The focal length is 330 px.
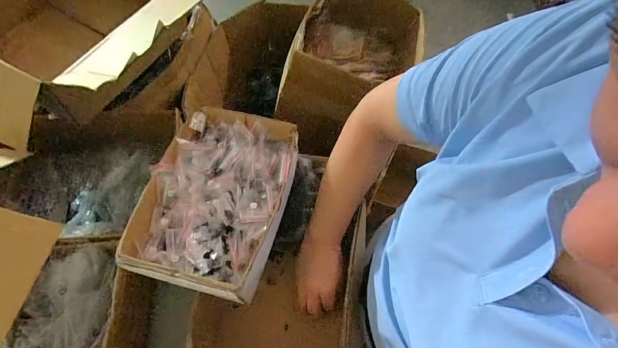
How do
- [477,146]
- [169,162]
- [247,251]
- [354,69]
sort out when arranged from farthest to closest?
1. [354,69]
2. [169,162]
3. [247,251]
4. [477,146]

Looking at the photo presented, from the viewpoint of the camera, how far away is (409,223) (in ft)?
1.083

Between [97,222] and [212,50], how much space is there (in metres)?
0.479

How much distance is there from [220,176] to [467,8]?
25.13 inches

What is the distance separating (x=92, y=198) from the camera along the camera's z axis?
54.3 cm

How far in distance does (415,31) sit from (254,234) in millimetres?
673

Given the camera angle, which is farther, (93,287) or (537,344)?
(93,287)

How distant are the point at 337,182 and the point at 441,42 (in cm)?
50.2

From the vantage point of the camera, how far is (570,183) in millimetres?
194

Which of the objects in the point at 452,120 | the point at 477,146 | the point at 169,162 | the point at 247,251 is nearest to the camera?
the point at 477,146

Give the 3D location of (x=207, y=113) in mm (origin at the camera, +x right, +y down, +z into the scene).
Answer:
(-160, -95, 518)

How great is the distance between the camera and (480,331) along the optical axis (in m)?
0.255

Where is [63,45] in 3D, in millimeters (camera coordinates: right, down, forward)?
(-547, -287, 732)

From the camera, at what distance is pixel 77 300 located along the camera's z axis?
449mm

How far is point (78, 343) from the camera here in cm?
42.8

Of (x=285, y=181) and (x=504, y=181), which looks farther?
(x=285, y=181)

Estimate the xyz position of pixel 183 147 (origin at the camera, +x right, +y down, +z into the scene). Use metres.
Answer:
(-0.186, -0.039, 0.488)

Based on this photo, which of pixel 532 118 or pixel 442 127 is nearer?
pixel 532 118

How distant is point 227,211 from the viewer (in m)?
0.466

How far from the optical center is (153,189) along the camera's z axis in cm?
46.5

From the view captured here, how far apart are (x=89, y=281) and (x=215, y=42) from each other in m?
0.582

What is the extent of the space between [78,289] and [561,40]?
59.9 cm

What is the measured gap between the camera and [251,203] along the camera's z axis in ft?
1.512
